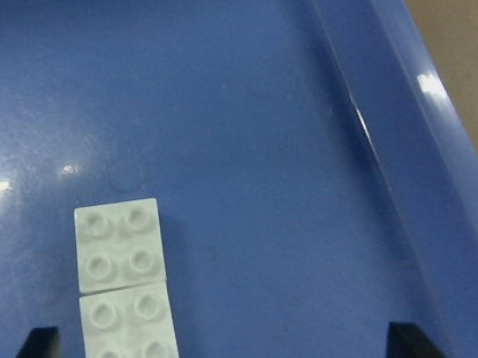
(1) Does the block at pixel (x=130, y=347) lie closer than 0.9 inches to the tips of the claw? Answer yes or no.
Solution: No.
(2) How far in the gripper's pointing direction does the blue tray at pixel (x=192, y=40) lie beyond the fingertips, in inches?
Solution: 4.3 inches in the pointing direction.
(3) In the wrist camera, up or down from the end effector centerline, how far is the blue tray, in inches?
Solution: It's 3.8 inches up.
